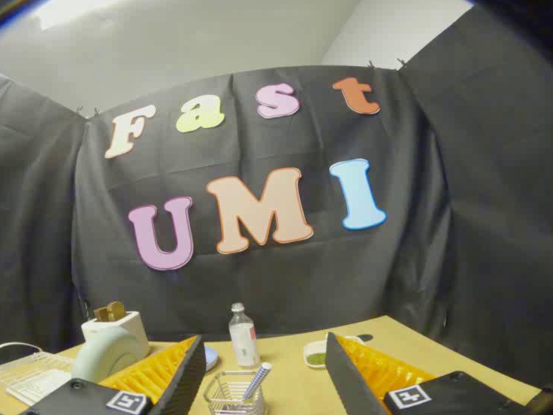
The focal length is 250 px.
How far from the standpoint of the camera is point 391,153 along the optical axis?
98.6 cm

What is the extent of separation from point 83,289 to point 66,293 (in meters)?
0.115

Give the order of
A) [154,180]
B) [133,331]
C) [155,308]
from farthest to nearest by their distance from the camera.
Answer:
[154,180], [155,308], [133,331]

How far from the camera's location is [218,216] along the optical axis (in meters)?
0.991

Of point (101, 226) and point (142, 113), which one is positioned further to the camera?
point (142, 113)

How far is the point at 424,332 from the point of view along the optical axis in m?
0.711

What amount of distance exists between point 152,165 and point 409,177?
1.148 meters

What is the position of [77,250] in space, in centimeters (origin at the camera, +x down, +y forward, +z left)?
(20.2, 91.8, 99.9)

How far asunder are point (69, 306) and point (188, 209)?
0.813m

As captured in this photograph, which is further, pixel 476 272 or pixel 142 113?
pixel 142 113

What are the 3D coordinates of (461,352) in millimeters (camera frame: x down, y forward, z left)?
(602, 585, -749)

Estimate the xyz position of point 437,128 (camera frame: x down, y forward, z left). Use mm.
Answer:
(-436, 871, -709)

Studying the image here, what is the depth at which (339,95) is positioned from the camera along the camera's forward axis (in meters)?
1.107

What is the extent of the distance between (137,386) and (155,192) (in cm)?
111.5

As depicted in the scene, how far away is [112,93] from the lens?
1.271 metres

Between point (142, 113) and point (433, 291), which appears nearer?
point (433, 291)

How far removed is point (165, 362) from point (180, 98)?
4.845 feet

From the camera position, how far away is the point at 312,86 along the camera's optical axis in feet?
3.735

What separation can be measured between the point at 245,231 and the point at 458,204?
2.871 feet

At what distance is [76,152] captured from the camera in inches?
40.93

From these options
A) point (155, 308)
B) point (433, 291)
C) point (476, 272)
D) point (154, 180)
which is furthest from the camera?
point (154, 180)

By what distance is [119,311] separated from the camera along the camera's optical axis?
1.960 ft

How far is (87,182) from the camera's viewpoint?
103.4cm
